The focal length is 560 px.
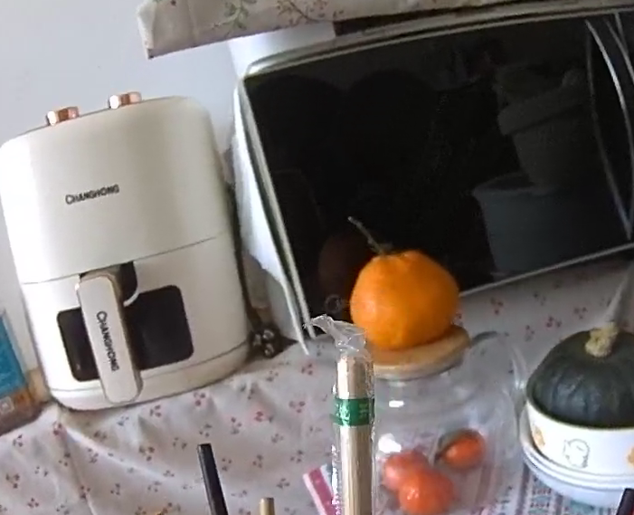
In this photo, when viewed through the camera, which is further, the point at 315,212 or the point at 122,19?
the point at 122,19

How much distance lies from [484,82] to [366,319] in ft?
0.857

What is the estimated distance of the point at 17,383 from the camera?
0.656 m

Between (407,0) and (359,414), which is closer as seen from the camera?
(359,414)

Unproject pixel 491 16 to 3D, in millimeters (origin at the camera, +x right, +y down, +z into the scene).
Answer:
(160, -234, 595)

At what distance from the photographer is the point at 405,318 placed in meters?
0.484

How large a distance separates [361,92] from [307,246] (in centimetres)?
14.4

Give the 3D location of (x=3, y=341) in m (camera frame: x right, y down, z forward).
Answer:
(-0.332, 0.076, 0.649)

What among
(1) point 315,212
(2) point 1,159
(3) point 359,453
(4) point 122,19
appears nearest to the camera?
(3) point 359,453

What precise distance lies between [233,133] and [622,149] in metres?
0.393

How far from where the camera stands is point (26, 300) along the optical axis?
659mm

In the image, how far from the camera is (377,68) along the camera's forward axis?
576 mm

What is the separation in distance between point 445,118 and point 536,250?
16.1 cm

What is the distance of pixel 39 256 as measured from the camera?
629 millimetres

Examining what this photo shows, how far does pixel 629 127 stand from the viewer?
61.5 centimetres

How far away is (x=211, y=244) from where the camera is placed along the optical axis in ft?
2.213

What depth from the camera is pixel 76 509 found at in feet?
2.056

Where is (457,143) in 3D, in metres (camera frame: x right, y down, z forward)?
(0.127, -0.108, 0.605)

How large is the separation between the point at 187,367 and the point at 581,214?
42.6 cm

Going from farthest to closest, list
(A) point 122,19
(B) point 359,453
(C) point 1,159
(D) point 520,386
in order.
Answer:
(A) point 122,19 → (C) point 1,159 → (D) point 520,386 → (B) point 359,453

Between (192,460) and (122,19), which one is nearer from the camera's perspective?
(192,460)

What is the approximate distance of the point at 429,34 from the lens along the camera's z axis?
1.900 feet

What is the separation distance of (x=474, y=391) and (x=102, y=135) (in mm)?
410
